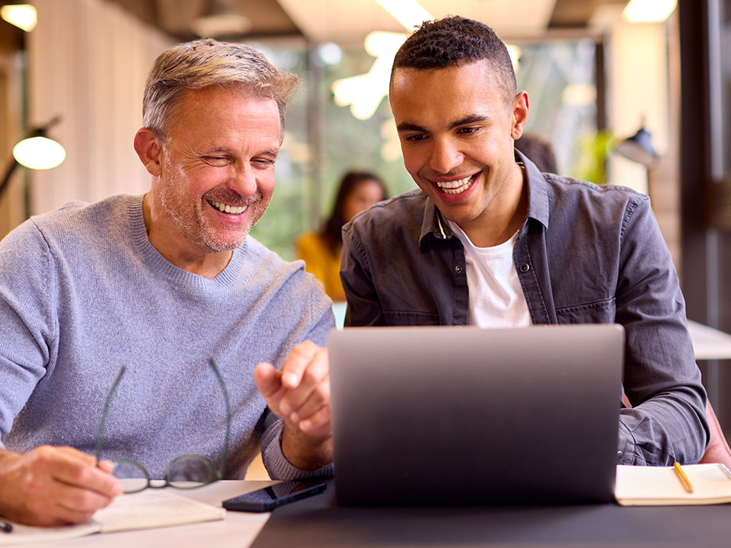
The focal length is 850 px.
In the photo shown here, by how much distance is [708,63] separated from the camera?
15.2 ft

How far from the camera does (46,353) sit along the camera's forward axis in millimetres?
1480

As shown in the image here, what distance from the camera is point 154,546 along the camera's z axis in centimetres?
100

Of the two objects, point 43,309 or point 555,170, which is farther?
point 555,170

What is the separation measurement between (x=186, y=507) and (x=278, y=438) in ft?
0.87

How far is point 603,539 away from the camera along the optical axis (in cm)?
99

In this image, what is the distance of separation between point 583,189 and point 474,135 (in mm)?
306

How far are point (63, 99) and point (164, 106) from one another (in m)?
5.47

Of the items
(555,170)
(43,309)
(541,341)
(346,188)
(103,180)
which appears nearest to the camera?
(541,341)

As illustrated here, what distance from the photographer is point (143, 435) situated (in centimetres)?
155

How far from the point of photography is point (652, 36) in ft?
24.0

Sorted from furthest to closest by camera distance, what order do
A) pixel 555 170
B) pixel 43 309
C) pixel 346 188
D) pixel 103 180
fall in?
pixel 103 180
pixel 346 188
pixel 555 170
pixel 43 309

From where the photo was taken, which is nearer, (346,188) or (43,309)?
(43,309)

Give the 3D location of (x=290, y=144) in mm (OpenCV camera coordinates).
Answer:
(-725, -1247, 8222)

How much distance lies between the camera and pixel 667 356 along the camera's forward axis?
1652 mm

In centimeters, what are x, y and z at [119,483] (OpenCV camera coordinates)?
(-30, 25, 103)

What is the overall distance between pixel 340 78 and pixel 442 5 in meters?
1.39

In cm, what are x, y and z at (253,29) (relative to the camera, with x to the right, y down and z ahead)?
(-105, -231, 801)

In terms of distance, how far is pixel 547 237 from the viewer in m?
1.79

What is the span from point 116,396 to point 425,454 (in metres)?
0.70

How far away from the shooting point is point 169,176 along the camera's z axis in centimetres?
163

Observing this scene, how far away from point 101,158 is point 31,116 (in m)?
1.00

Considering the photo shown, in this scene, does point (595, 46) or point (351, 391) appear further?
point (595, 46)
